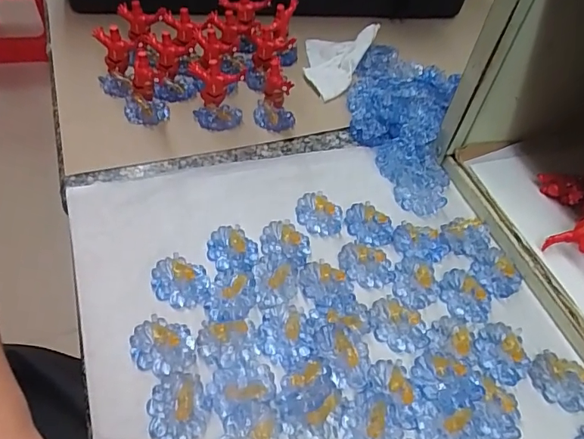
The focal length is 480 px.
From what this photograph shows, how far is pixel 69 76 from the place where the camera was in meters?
0.412

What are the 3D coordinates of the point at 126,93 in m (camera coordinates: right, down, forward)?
(-0.135, -0.103, 0.391)

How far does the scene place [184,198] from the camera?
33.9 centimetres

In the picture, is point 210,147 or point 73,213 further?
point 210,147

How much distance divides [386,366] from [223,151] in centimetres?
19.8

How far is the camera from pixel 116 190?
1.103 ft

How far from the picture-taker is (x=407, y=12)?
0.501 m

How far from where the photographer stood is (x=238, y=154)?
370 mm

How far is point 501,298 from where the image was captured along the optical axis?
0.310 metres

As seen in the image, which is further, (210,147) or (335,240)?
(210,147)

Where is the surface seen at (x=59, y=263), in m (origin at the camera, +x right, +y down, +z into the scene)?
(-0.820, 0.156, 1.693)

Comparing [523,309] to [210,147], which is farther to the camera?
[210,147]

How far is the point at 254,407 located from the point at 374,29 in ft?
1.198

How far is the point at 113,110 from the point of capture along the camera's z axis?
393mm

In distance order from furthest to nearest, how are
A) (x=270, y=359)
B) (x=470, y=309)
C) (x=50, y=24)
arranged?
(x=50, y=24), (x=470, y=309), (x=270, y=359)

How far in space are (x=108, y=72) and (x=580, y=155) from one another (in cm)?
38.9

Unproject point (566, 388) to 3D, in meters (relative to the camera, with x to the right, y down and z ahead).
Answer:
(0.157, 0.097, 0.275)

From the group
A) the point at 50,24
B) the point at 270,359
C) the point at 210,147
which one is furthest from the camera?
the point at 50,24

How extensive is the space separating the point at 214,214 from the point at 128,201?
2.38 inches

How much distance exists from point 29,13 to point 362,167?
59.24 inches

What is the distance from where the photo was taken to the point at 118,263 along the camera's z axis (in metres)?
0.302

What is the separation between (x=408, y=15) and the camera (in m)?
0.507

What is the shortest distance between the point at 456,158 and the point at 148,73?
24.1 cm
